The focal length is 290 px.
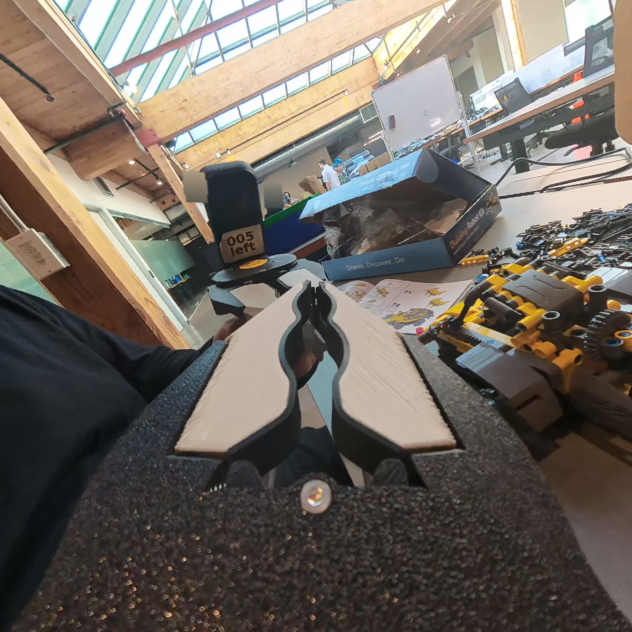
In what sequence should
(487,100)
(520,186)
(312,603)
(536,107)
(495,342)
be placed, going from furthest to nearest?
(487,100) → (536,107) → (520,186) → (495,342) → (312,603)

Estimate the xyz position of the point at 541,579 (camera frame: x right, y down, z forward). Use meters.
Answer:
(0.033, 0.039, 0.043)

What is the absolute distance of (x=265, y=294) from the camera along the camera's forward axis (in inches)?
7.63

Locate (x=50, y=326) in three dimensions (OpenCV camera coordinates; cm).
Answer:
(-30.5, 1.2, 33.1)

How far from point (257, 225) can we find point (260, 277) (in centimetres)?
5.6

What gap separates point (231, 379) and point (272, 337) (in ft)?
0.070

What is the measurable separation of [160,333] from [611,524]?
3.406 ft

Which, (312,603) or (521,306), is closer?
(312,603)

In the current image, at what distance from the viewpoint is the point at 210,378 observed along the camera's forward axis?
0.266ft

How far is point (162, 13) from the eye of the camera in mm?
4068

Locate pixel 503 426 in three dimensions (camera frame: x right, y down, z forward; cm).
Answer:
(4.5, 2.6, 6.9)

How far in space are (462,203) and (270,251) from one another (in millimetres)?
647

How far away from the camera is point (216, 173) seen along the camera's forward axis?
21.8cm

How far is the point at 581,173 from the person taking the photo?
1.831ft

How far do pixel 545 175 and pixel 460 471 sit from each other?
0.857 metres

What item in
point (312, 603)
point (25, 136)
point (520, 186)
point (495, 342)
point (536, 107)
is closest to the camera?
point (312, 603)

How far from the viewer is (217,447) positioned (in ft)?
0.211

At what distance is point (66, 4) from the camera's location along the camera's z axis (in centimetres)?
328.6

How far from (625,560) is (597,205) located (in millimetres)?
483

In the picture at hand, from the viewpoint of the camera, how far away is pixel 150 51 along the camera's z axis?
3954 millimetres

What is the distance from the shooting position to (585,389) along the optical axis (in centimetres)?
15.6

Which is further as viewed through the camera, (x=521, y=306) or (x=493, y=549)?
(x=521, y=306)

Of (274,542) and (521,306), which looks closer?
(274,542)
